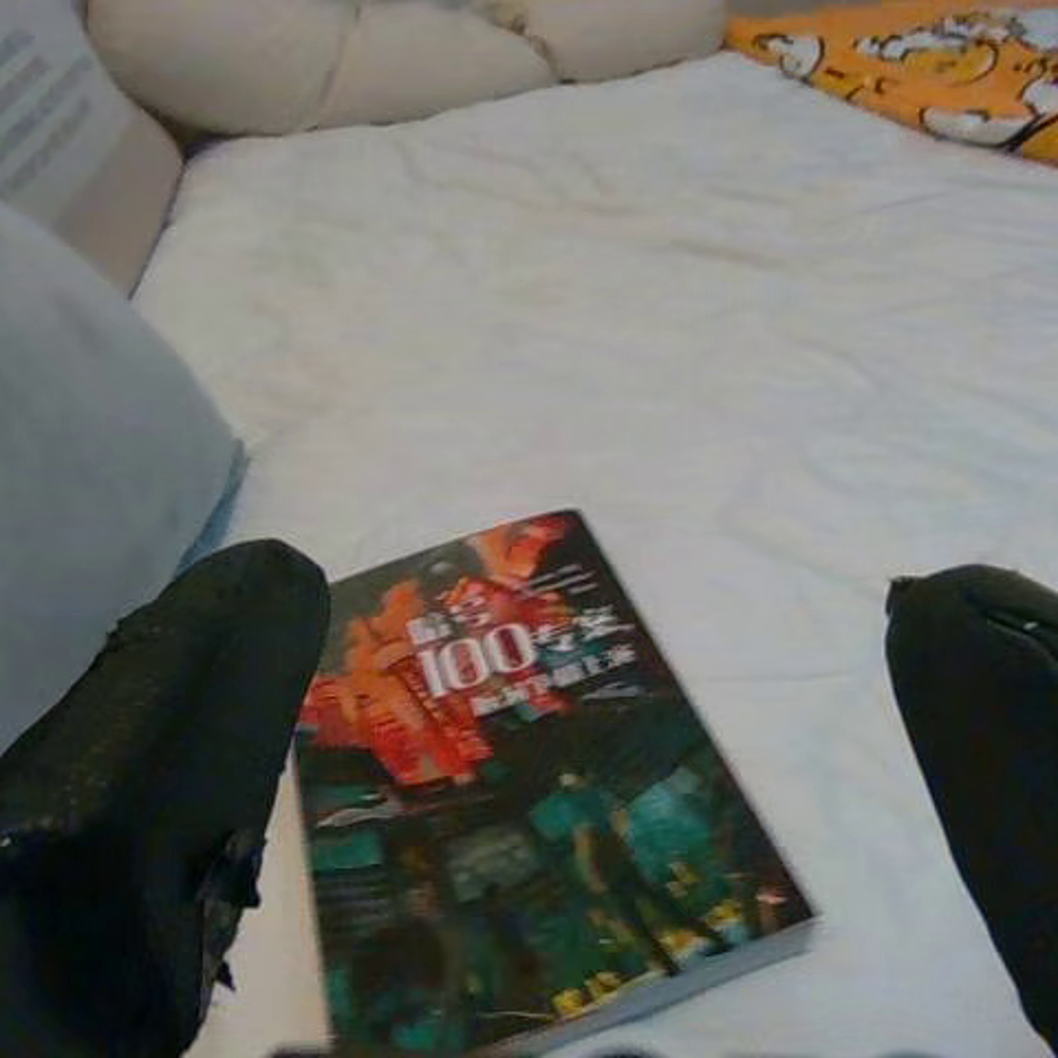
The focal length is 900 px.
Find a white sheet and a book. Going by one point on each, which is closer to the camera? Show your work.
White sheet: at (821, 351), depth ~ 54.7 cm
Book: at (545, 860), depth ~ 29.3 cm
Depths: 29.3 < 54.7
Closer: book
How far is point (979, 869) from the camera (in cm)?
7.8
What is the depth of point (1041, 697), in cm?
7.3
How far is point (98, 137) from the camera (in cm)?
77.5
